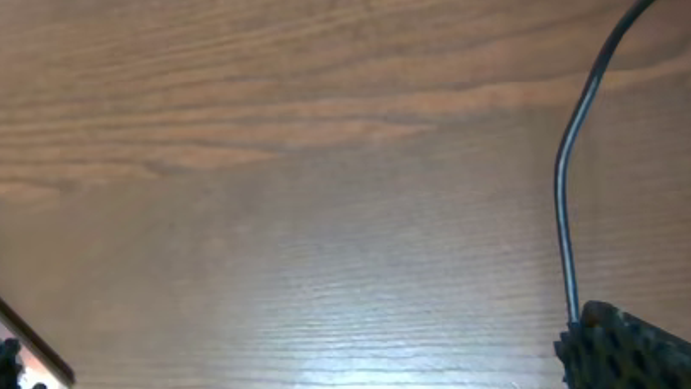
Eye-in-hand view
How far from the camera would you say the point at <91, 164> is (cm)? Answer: It's about 41 cm away.
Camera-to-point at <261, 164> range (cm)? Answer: It's 38 cm away.
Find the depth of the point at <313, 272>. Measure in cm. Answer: It's about 38 cm away.
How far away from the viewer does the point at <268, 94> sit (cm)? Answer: Close to 38 cm.
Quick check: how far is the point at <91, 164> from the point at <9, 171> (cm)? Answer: Best guess: 8 cm.
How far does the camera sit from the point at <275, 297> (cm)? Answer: The point at <275, 297> sits about 38 cm away.
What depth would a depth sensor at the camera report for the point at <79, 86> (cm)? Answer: I'd say 41 cm.
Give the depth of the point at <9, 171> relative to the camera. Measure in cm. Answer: 42 cm or so.
